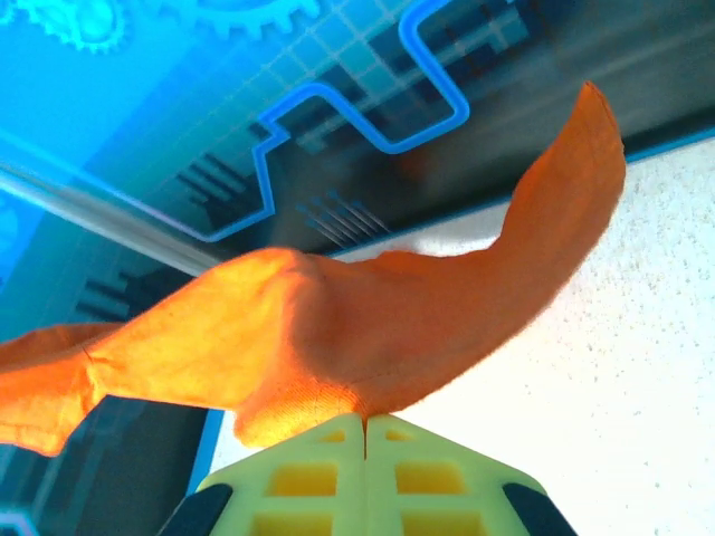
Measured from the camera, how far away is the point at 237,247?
2.935 feet

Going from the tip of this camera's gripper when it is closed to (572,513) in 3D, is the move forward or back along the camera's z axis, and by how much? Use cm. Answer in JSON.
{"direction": "forward", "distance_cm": 31.4}

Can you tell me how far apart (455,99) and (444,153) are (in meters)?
0.088

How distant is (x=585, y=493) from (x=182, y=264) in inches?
31.92

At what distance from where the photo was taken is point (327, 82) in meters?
0.500

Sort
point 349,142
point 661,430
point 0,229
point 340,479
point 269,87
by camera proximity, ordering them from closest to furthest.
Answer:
point 340,479, point 661,430, point 269,87, point 349,142, point 0,229

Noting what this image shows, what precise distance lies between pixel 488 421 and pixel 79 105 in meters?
0.671

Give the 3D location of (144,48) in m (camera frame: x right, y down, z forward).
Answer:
(-0.245, -0.256, 0.495)

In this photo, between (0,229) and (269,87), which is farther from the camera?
(0,229)

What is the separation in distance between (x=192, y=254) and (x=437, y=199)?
549 mm

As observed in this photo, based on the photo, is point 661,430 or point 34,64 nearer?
point 661,430

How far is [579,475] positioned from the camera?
1.364ft

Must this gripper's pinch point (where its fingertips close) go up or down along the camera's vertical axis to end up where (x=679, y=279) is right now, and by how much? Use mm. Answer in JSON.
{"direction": "up", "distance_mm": 27}

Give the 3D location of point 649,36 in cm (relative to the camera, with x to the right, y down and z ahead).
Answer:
(26.7, -21.8, 39.8)

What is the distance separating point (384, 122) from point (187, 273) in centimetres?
59.8

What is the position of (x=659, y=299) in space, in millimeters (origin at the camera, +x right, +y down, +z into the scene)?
(300, 27, 432)

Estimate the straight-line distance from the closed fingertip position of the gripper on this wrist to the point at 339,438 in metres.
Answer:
0.016

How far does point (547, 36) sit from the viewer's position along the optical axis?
413 millimetres

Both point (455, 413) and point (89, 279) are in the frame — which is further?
point (89, 279)

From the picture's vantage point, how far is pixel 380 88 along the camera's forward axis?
496 mm

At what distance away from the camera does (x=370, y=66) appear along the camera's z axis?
47.3 cm

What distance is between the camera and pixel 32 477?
2.245 ft

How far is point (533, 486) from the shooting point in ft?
0.201

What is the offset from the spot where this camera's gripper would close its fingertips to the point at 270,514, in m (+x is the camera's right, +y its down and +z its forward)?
(-0.013, -0.003, -0.036)

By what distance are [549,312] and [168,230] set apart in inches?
28.43

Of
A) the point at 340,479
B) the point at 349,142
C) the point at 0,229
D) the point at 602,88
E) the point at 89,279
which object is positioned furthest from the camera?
the point at 89,279

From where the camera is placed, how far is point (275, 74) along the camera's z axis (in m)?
0.501
